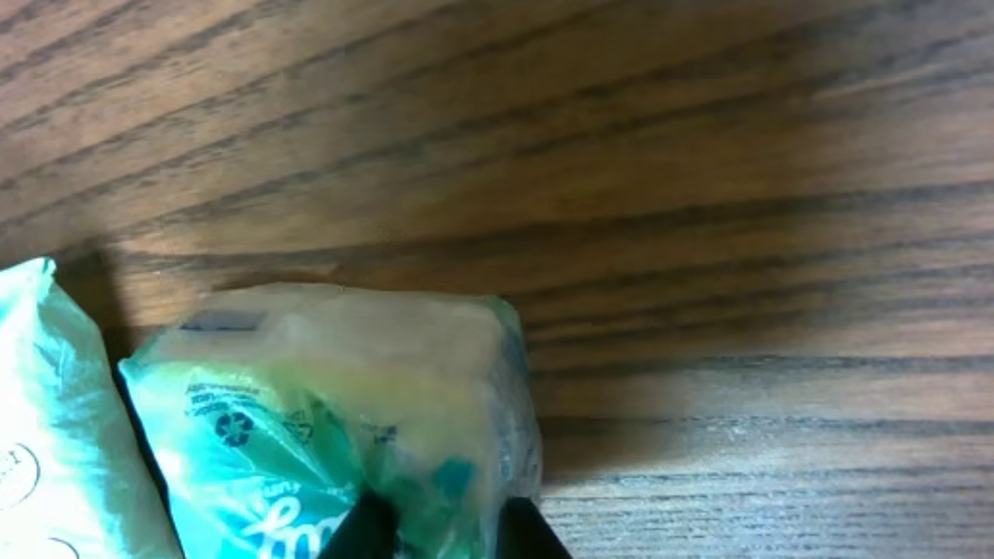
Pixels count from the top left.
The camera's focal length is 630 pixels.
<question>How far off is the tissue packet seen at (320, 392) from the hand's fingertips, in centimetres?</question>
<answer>Approx. 3.2 cm.</answer>
